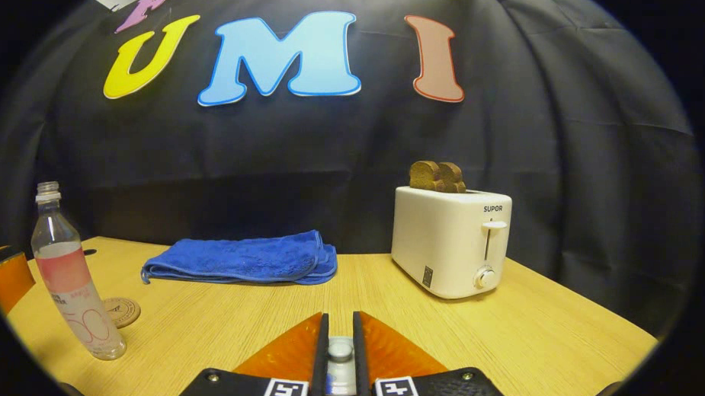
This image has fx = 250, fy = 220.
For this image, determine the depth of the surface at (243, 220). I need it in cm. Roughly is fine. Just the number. 48
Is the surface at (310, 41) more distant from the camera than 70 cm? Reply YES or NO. NO.
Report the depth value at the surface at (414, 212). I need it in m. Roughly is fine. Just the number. 0.38
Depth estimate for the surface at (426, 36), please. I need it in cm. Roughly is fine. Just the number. 48
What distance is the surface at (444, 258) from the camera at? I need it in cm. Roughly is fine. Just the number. 30
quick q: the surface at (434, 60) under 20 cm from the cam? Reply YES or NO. NO.
